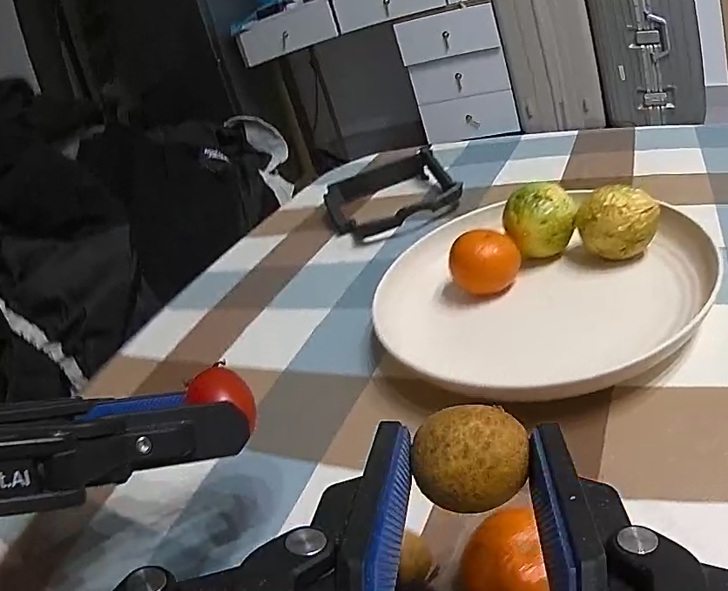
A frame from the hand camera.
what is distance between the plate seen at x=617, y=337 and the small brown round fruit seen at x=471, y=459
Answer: approximately 8.6in
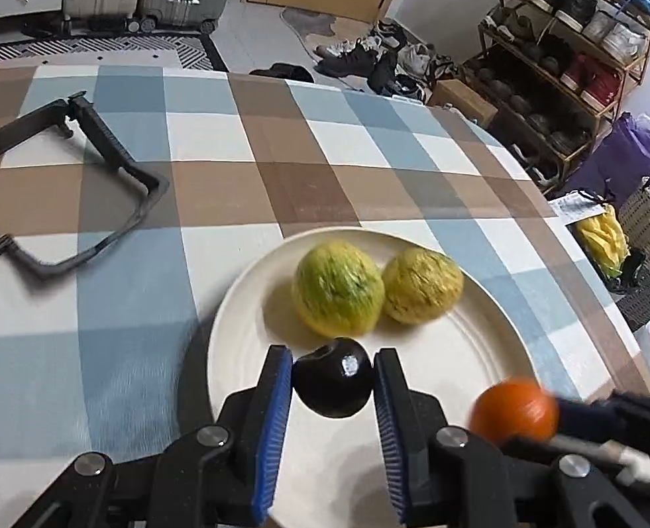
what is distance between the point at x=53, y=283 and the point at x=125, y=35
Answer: approximately 65.5in
